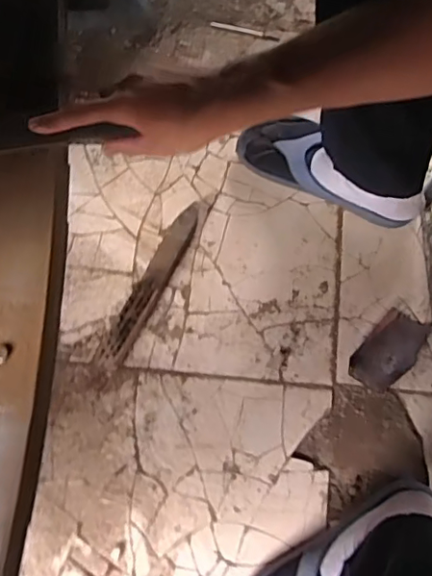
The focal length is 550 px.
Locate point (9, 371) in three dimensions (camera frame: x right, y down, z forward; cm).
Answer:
(-16.3, 6.1, 47.0)

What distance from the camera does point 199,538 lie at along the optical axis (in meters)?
0.67

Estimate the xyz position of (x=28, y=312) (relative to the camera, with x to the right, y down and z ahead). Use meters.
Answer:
(-0.157, 0.015, 0.489)

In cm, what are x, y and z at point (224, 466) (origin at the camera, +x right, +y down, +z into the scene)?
(1.4, 19.8, 68.2)

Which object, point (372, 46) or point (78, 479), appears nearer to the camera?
point (372, 46)

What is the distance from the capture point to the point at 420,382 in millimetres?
671

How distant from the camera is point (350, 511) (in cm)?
67.0

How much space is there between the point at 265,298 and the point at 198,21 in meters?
0.43

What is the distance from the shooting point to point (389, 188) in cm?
60.9

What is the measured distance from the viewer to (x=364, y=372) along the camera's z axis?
67.3 centimetres

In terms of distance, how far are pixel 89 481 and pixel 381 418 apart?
1.130ft

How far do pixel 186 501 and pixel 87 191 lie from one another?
40.1 centimetres

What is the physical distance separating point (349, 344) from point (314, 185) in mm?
200

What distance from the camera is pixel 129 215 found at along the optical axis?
74.1cm

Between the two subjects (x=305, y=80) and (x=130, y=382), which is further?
(x=130, y=382)

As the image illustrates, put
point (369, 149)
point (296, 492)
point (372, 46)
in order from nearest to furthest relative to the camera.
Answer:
point (372, 46), point (369, 149), point (296, 492)

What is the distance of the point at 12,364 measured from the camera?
0.47 metres

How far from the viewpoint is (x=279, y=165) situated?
69.2 cm

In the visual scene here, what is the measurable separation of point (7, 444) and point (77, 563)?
0.912 feet

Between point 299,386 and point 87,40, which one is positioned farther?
point 87,40

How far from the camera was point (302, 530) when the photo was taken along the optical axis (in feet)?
2.19

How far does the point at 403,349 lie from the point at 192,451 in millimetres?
276

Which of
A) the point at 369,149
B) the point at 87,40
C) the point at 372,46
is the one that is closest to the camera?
the point at 372,46
